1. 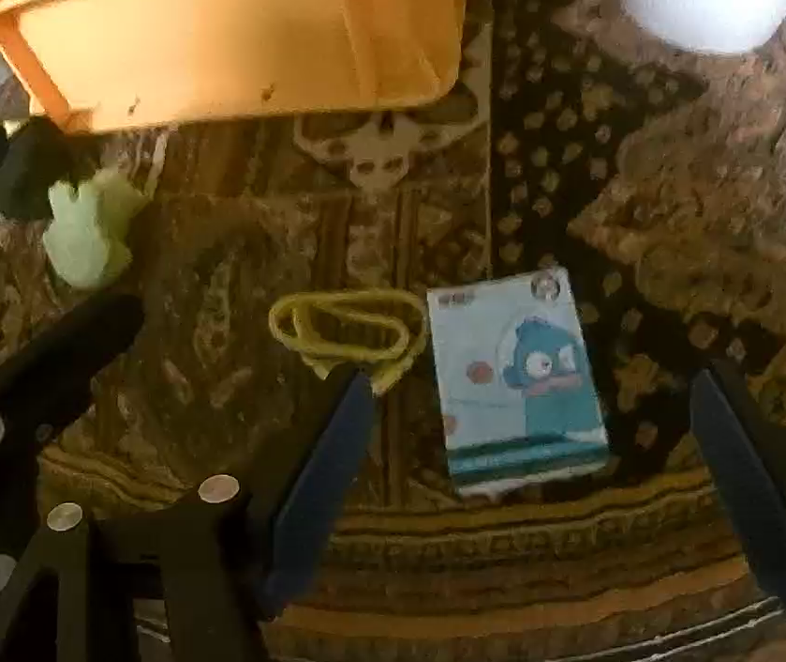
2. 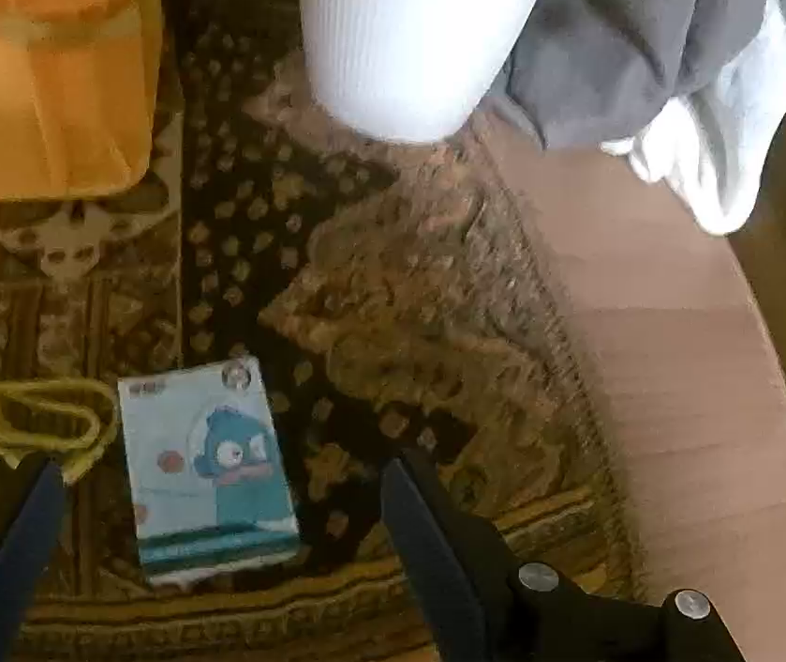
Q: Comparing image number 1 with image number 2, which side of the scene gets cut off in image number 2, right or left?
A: left
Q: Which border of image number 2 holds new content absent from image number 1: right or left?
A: right
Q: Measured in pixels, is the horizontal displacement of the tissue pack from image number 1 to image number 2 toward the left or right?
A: left
